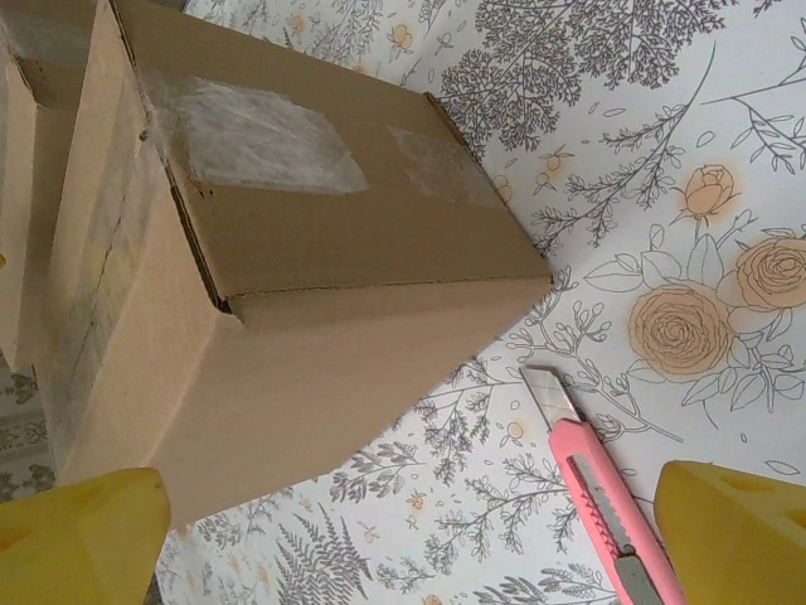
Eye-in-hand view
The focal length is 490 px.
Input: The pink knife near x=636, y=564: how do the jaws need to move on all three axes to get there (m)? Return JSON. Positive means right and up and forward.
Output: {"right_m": 0.10, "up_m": -0.12, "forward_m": 0.07}
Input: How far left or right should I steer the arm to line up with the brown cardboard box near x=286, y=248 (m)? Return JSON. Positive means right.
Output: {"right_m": -0.03}
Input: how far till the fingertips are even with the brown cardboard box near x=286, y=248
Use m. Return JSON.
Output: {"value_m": 0.06}
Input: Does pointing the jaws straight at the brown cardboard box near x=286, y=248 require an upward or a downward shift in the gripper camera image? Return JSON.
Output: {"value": "up"}
